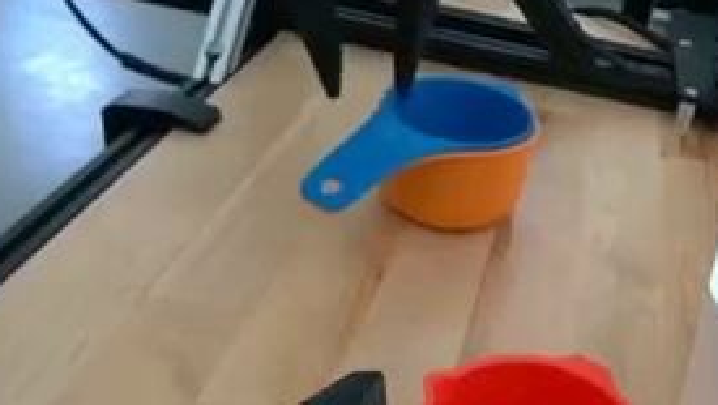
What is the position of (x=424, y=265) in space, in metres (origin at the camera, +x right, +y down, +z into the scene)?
(0.034, 0.031, 0.426)

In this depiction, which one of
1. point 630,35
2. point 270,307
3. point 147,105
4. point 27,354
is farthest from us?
point 630,35

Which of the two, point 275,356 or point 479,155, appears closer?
point 275,356

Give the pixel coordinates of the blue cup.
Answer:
[452, 121]

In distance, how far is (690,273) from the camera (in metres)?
0.432

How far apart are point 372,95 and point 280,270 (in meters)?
0.208

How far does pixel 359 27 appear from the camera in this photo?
654 mm

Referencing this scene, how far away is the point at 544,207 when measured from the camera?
0.481m

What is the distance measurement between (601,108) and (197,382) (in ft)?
1.242

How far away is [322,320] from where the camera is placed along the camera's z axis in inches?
15.11

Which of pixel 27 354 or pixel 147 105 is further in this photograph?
pixel 147 105

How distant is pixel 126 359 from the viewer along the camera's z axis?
356 millimetres

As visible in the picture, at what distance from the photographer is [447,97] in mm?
470

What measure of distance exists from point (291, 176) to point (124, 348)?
0.521ft

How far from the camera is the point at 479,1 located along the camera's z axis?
710 mm

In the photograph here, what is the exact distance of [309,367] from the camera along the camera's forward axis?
357 mm

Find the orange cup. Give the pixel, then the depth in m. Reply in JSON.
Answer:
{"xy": [452, 186], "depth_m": 0.434}

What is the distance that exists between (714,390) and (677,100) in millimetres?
359

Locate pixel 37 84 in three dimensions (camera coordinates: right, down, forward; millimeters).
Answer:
(-793, -294, 2401)
